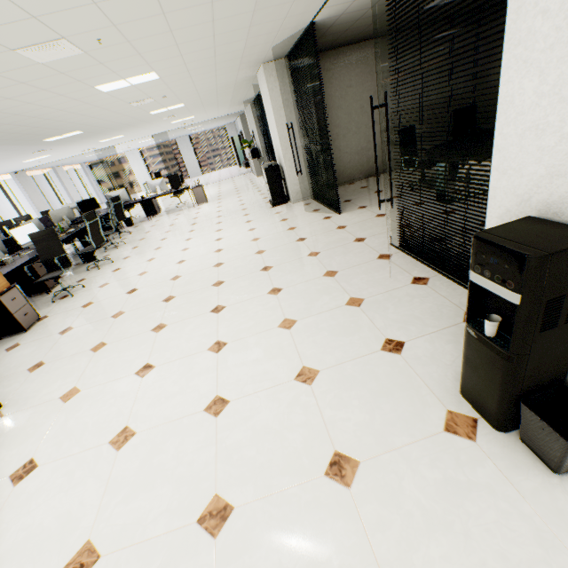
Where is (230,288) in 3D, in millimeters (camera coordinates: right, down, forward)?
(-752, 68, 3977)

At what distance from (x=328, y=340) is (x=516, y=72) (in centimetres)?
206

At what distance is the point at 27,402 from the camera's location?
2.85 metres

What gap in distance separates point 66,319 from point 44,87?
3.32 meters

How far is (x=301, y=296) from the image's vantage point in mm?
3346

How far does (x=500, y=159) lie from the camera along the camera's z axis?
1473 millimetres

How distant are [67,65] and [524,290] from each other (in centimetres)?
503

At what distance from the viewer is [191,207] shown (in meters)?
10.8

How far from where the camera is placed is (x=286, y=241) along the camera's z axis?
5070 millimetres

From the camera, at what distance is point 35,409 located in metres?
2.73

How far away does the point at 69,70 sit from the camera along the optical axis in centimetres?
361

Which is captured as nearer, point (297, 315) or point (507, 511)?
point (507, 511)

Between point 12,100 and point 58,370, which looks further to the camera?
point 12,100

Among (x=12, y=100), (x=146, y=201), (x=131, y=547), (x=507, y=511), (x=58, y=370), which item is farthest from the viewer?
(x=146, y=201)

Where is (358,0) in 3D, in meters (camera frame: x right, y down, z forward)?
(1.04, -3.93, 3.94)

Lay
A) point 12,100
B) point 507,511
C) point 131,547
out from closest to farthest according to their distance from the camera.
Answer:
1. point 507,511
2. point 131,547
3. point 12,100

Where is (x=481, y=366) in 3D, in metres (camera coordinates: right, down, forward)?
(1.08, 0.45, 1.55)

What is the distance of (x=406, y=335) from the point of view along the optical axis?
2404 mm

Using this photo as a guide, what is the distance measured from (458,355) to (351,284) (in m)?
1.41

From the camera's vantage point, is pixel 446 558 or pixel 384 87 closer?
pixel 446 558

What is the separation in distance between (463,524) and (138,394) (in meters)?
2.48

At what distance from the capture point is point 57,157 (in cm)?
1285

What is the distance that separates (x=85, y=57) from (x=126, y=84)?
171 cm
